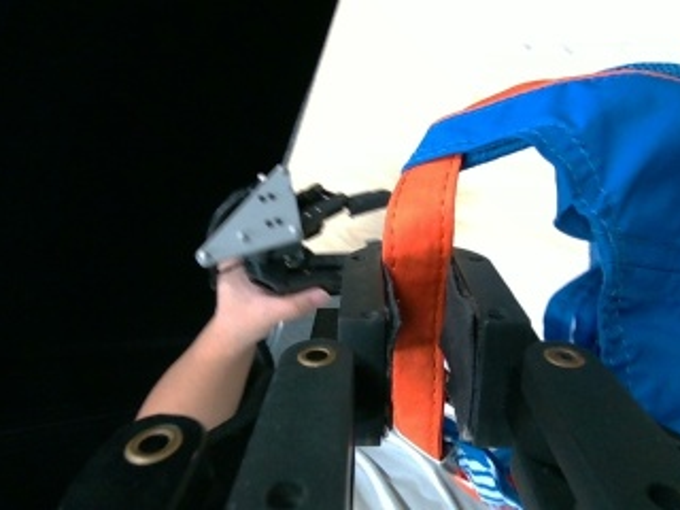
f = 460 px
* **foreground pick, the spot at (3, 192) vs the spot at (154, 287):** The spot at (3, 192).
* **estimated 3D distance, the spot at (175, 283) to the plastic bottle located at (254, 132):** Not in the image.
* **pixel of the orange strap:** (417, 319)
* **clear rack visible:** False.
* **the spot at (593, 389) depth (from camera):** 6.2 centimeters.
